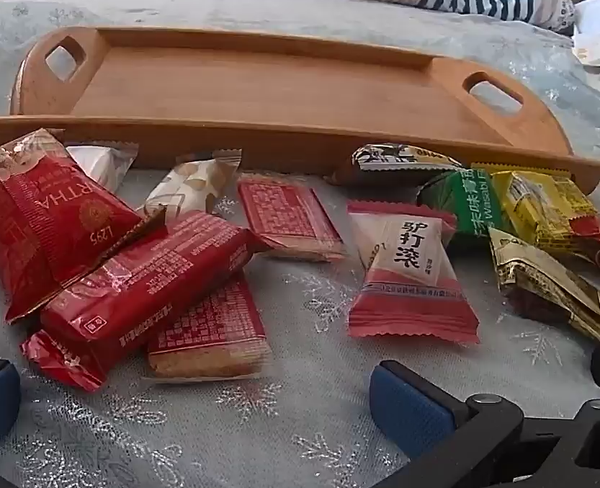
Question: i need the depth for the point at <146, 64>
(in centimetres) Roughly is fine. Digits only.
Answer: 41

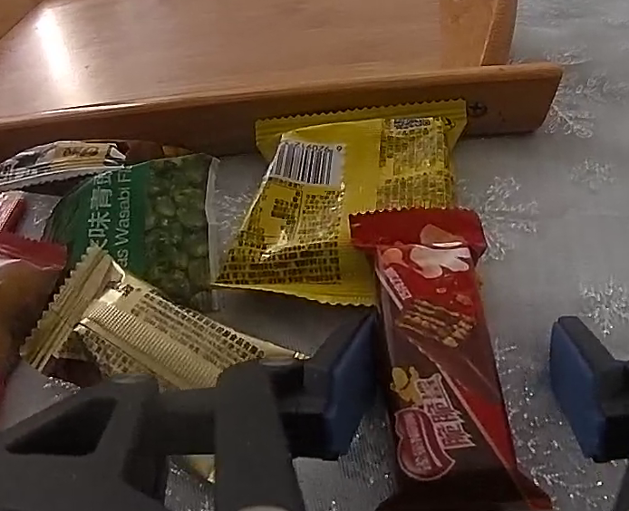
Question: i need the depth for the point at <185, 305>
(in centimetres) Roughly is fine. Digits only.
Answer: 19

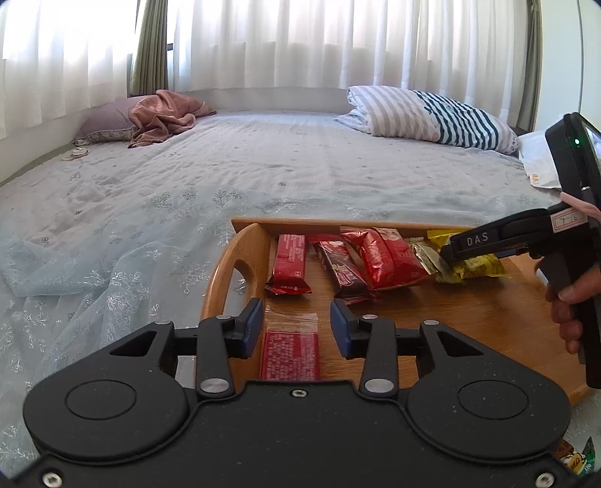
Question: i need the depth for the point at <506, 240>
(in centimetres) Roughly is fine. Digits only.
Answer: 16

